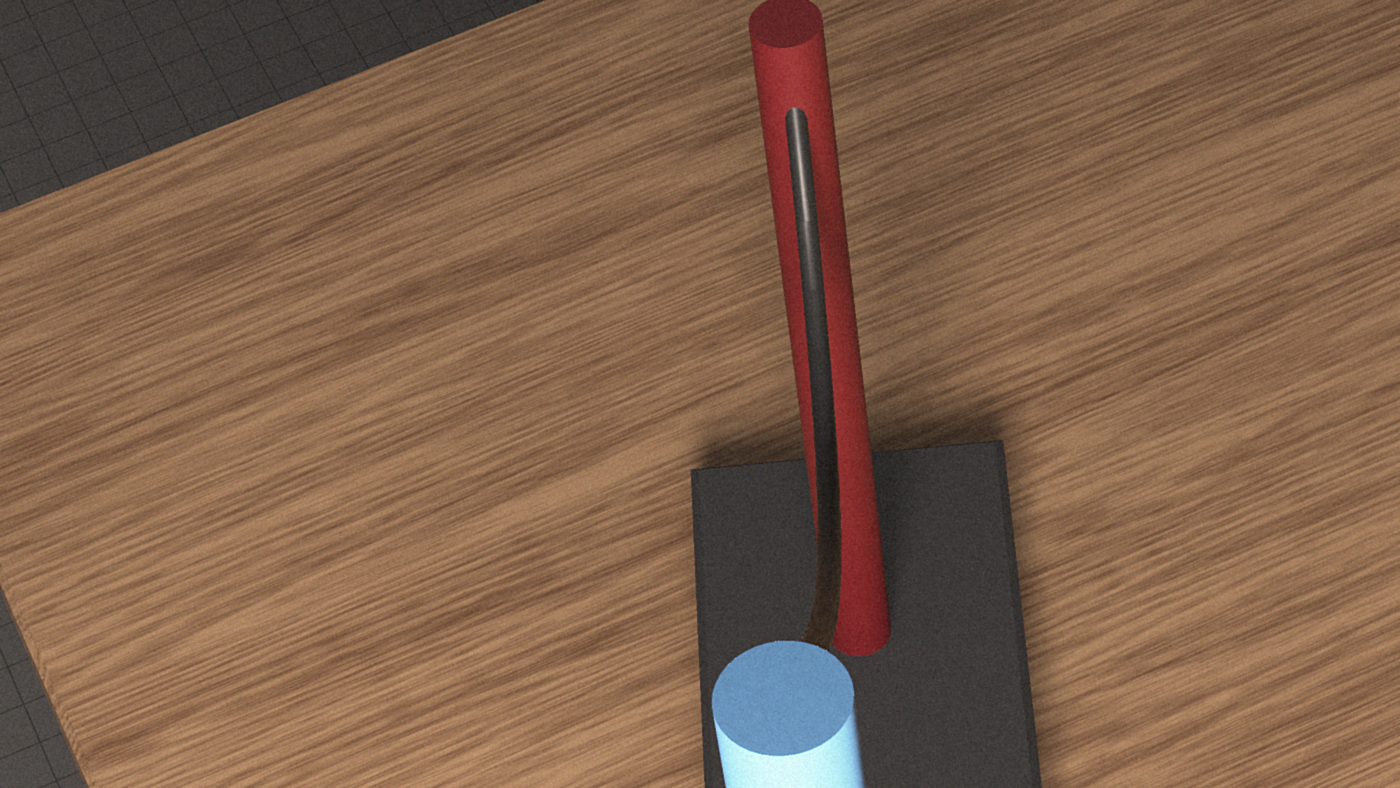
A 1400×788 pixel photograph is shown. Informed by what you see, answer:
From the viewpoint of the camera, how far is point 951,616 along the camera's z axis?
860mm

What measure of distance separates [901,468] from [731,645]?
60 millimetres

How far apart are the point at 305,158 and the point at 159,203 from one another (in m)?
0.038

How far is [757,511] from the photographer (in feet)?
2.903

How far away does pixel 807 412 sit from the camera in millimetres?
798

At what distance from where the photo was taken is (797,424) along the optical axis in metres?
0.920

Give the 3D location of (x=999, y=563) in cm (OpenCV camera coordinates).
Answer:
(6.5, 3.7, 86.8)

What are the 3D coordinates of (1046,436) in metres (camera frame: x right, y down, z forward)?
(0.079, 0.010, 0.910)

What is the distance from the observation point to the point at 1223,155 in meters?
0.961

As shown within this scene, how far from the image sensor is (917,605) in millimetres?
863

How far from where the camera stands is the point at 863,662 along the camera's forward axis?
2.805 feet

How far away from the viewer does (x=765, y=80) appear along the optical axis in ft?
2.385

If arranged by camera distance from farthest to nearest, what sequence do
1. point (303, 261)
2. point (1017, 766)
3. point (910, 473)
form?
point (303, 261) → point (910, 473) → point (1017, 766)

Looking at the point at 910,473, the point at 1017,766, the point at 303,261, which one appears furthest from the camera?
the point at 303,261

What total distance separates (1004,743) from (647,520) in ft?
0.365

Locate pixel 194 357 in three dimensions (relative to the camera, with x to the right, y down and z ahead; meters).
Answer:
(-0.120, -0.009, 0.953)

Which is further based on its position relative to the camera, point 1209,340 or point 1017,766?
point 1209,340

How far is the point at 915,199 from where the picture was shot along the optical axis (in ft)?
3.155

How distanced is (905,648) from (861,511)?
1.89 inches

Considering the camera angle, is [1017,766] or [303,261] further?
[303,261]

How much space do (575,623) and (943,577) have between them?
0.276ft

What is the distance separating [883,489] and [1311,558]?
0.312 feet
